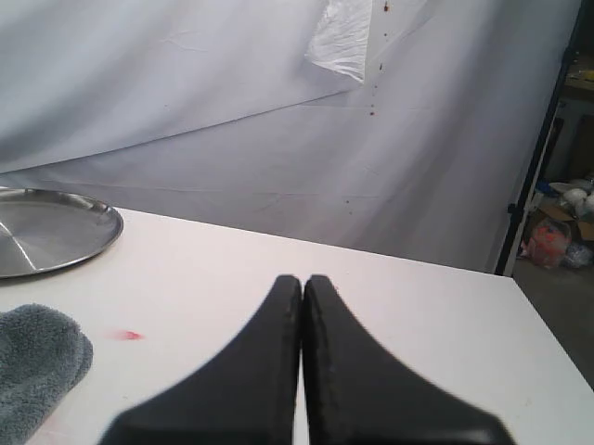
- remaining gripper advance to the towel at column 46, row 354?
- 21.6 cm
- Would the jaws have to travel up or down in the wrist-cam image to be aimed directly at the towel?
- down
- left or right to line up w/ the towel?
- left
